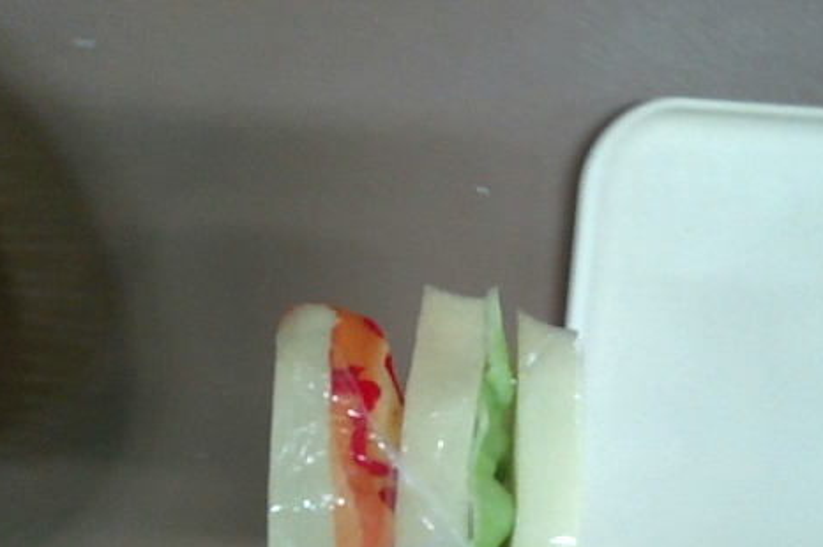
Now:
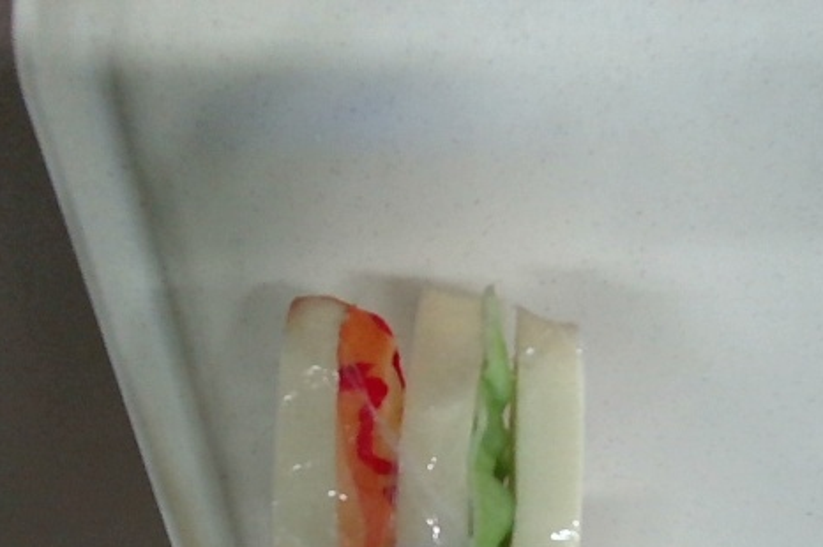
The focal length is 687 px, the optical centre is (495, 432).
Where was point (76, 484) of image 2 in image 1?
hidden
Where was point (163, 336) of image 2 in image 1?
[583, 293]
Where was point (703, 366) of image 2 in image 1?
out of view
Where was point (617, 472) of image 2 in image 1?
[785, 398]
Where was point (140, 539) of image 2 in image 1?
hidden
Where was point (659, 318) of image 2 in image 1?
out of view
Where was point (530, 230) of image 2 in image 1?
[772, 262]
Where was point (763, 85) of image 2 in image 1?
out of view
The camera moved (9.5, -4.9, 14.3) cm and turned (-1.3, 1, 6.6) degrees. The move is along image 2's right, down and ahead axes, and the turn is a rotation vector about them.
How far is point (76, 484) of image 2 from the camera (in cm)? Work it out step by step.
Match in image 1: hidden, so can't triangulate
Depth by eye ~ 16.3 cm
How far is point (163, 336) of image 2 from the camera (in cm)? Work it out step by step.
Match in image 1: (583, 293)
Lens distortion: small
Without the rotation = (583, 293) rotated by (1.3, -1, -6.6) degrees = (554, 268)
Shift in x = 554 - 163 = 391 px
Pixels from centre = 554 - 495 = 59 px
Depth = (focal length * move right - pixels from centre * move ahead) / shift = (687 * 9.5 - 59 * 14.3) / 391 = (6526.5 - 843.7) / 391 = 5682.8 / 391 = 14.5 cm
